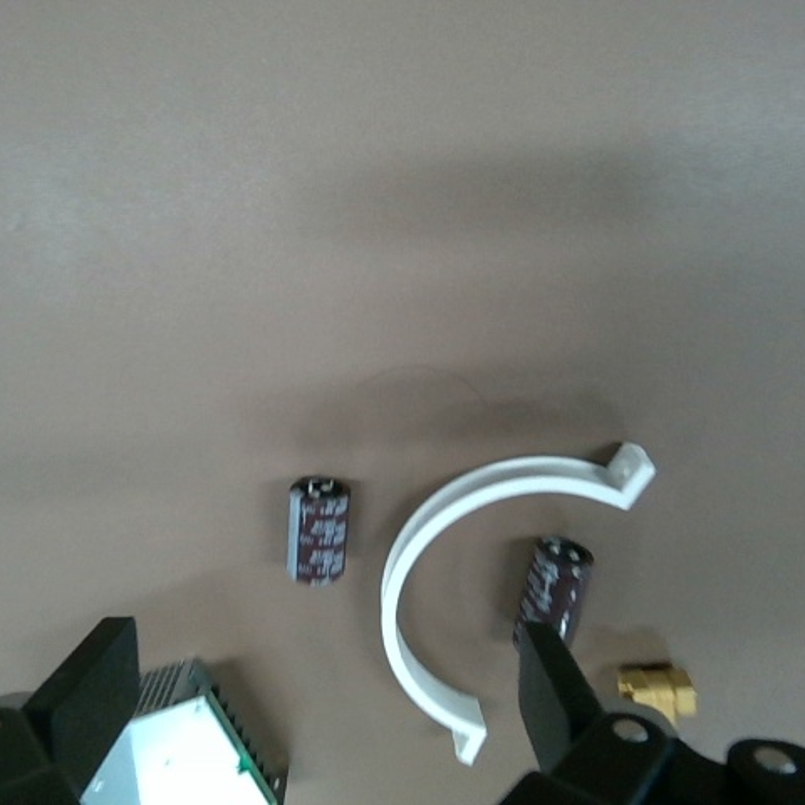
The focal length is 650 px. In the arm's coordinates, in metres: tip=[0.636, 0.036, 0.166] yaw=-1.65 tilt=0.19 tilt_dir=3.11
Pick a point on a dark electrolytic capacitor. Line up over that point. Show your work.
Dark electrolytic capacitor: at (317, 498)
Where the gripper would land: (345, 441)
Error right in the image ≈ -0.013 m
Error up in the image ≈ -0.020 m
Image right, in the arm's axes = (cos(yaw), sin(yaw)) = (cos(-1.65), sin(-1.65)) = (-0.079, -0.997)
Image up, in the arm's axes = (-sin(yaw), cos(yaw)) = (0.997, -0.079)
Move = error right × image right + error up × image up = -0.013 × (-0.079, -0.997) + (-0.020) × (0.997, -0.079) = (-0.019, 0.015) m
Goal = tip + move = (0.636, 0.036) + (-0.019, 0.015) = (0.617, 0.051) m
Distance to move = √((-0.019)² + 0.015²) = 0.024 m
Already lined up (within 0.02 m)? 0.024 ≥ 0.02, so no
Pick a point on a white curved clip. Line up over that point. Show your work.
White curved clip: at (616, 485)
Where the gripper would land: (345, 441)
Error right in the image ≈ 0.132 m
Error up in the image ≈ -0.021 m
Image right, in the arm's axes = (cos(yaw), sin(yaw)) = (cos(-1.65), sin(-1.65)) = (-0.079, -0.997)
Image up, in the arm's axes = (-sin(yaw), cos(yaw)) = (0.997, -0.079)
Move = error right × image right + error up × image up = 0.132 × (-0.079, -0.997) + (-0.021) × (0.997, -0.079) = (-0.031, -0.130) m
Goal = tip + move = (0.636, 0.036) + (-0.031, -0.130) = (0.605, -0.094) m
Distance to move = √((-0.031)² + (-0.130)²) = 0.134 m
Already lined up (within 0.02 m)? 0.134 ≥ 0.02, so no
